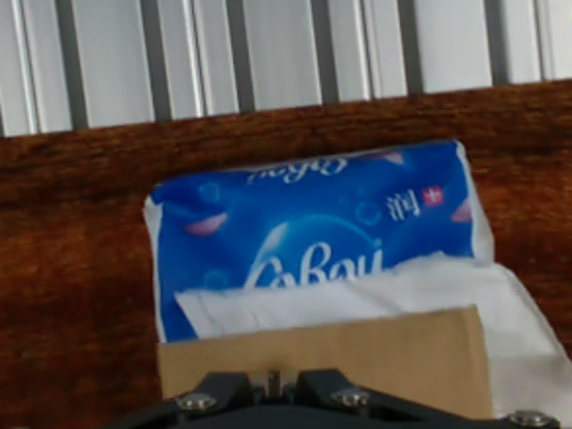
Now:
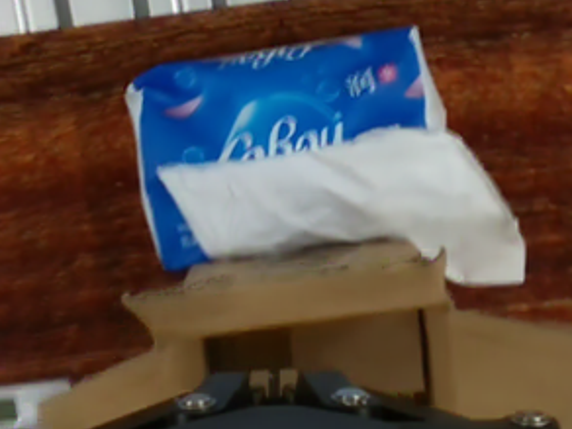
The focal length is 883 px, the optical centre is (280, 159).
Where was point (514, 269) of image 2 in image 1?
[565, 413]
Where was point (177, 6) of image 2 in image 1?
[201, 107]
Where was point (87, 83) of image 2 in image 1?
[100, 189]
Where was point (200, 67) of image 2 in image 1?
[227, 181]
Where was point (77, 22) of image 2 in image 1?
[92, 123]
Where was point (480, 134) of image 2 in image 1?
[527, 257]
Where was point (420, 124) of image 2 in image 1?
[466, 253]
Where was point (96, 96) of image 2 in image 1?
[110, 204]
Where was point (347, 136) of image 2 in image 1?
[387, 264]
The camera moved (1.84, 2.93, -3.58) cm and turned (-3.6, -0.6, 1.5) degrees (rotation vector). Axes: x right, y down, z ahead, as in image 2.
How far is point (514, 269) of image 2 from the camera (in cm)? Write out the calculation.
Same point in image 1: (565, 413)
Lens distortion: small
Without the rotation = (565, 413) rotated by (3.6, 0.6, -1.5) degrees = (576, 347)
Parallax in y = 347 - 269 = 78 px
Pixels from centre = 347 - 159 = 188 px
Depth = (focal length · move down - pixels from centre · move ahead) / parallax = (883 · 2.93 - 188 · (-3.58)) / 78 = (2587.19 - (-673.04)) / 78 = 3260.23 / 78 = 41.8 cm
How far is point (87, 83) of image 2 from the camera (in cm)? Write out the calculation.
Same point in image 1: (100, 189)
Lens distortion: small
Without the rotation = (100, 189) rotated by (3.6, 0.6, -1.5) degrees = (110, 138)
Parallax in y = 138 - 83 = 55 px
Pixels from centre = 138 - 159 = -21 px
Depth = (focal length · move down - pixels from centre · move ahead) / parallax = (883 · 2.93 - (-21) · (-3.58)) / 55 = (2587.19 - 75.18) / 55 = 2512.01 / 55 = 45.7 cm
